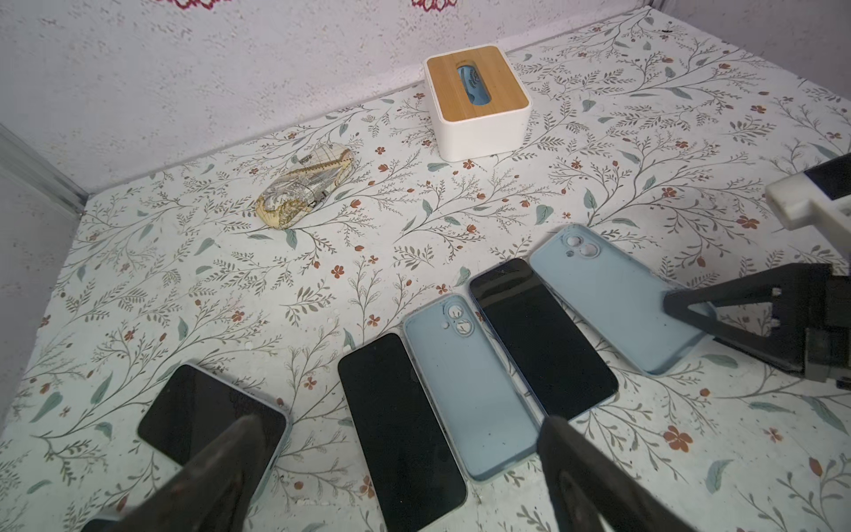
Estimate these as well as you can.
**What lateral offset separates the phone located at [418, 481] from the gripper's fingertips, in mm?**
Compared with the fingertips, the phone located at [418, 481] sits off to the side by 17 millimetres right.

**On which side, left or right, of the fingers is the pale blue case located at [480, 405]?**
To bring the tool in line with the pale blue case located at [480, 405], nudge it right.

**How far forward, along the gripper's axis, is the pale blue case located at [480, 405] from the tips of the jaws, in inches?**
The approach depth from the fingertips to the pale blue case located at [480, 405] is about 5.0 inches.

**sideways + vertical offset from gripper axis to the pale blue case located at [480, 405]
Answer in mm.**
The in-plane displacement from the gripper axis to the pale blue case located at [480, 405] amounts to 75 millimetres right and 142 millimetres down.

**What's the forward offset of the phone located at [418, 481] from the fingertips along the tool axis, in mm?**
In the pointing direction, the distance still to close between the jaws and the phone located at [418, 481] is 82 millimetres.

